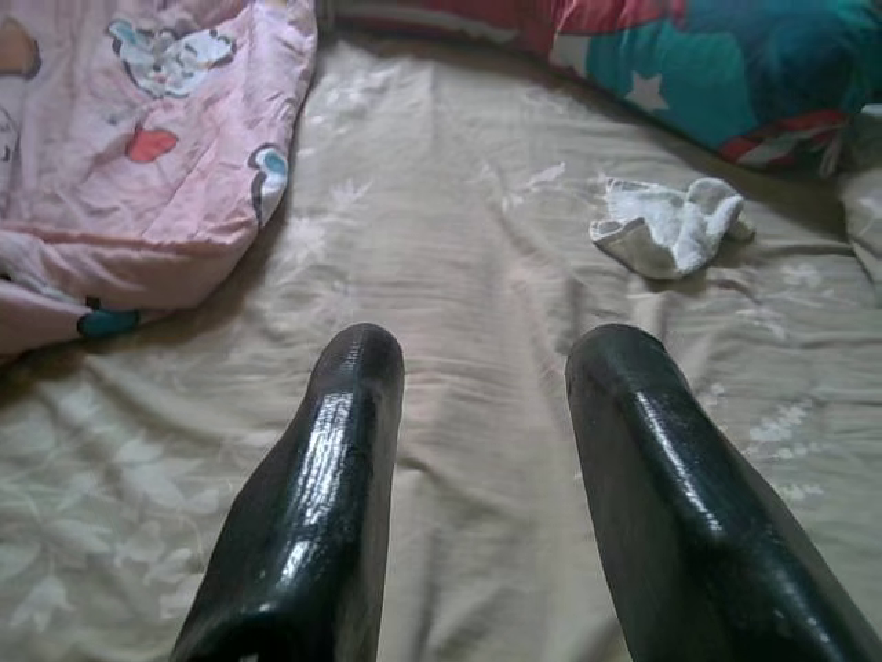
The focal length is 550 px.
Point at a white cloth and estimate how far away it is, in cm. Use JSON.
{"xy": [663, 231], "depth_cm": 55.3}
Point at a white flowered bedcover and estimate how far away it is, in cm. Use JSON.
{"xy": [438, 207], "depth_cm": 57.7}
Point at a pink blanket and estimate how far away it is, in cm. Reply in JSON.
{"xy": [148, 111], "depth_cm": 63.0}
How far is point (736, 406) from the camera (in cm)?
44.5
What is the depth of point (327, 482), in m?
0.060
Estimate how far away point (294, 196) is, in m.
0.569
